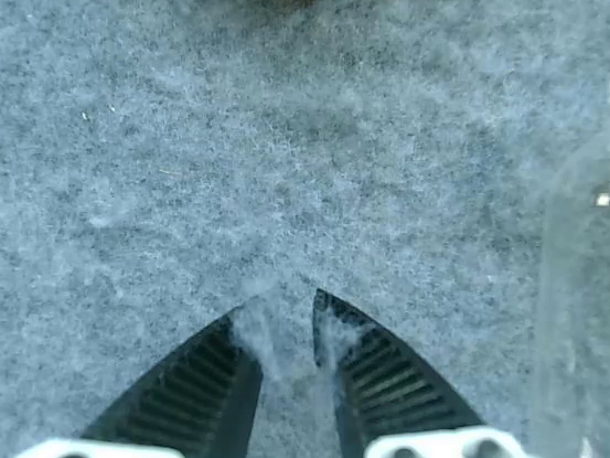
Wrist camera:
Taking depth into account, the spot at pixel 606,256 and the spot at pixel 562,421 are four centimetres apart.
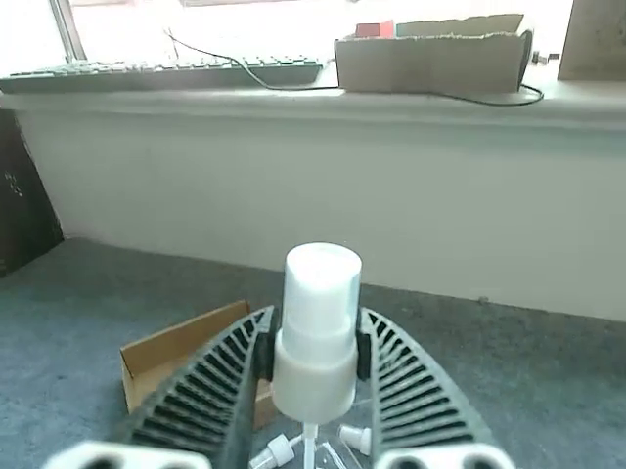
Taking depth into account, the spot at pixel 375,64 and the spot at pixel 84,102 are forty-one centimetres apart.
